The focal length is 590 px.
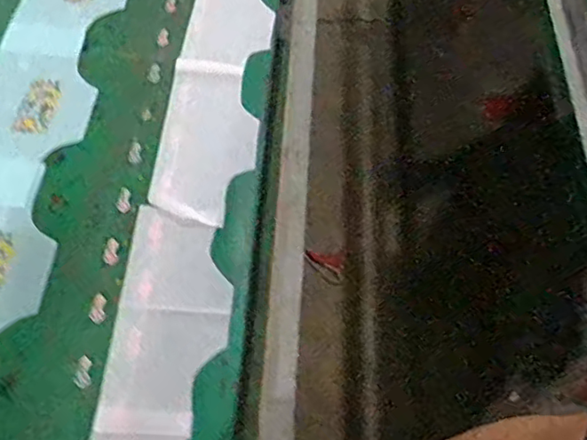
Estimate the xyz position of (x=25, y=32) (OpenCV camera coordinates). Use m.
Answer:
(-0.432, -0.302, 0.939)

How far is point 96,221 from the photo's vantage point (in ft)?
2.57

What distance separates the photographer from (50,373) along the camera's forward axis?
0.68 metres

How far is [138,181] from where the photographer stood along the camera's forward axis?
814mm

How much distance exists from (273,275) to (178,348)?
151 mm

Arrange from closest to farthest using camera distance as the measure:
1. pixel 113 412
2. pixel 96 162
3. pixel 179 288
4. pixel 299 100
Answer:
pixel 113 412 < pixel 179 288 < pixel 96 162 < pixel 299 100

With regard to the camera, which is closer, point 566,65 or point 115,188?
point 115,188

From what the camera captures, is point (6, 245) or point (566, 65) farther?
point (566, 65)

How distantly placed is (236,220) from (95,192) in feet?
0.66

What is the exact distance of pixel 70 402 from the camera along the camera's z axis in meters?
0.67

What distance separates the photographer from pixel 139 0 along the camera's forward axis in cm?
99.6

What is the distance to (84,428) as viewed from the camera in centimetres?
65.2

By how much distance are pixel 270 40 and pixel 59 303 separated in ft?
1.73

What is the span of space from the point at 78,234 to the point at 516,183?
2.107 ft

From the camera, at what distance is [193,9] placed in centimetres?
99.6

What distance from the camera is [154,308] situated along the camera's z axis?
72.1 cm

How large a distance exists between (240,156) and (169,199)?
0.12 metres

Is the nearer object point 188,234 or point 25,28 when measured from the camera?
point 188,234

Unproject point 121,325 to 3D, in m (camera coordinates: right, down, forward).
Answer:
(-0.206, 0.126, 0.710)

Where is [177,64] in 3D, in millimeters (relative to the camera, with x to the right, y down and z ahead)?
(-184, -245, 924)

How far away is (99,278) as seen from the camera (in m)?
0.74

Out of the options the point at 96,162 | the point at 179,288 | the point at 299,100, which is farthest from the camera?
the point at 299,100

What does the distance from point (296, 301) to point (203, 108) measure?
12.82 inches
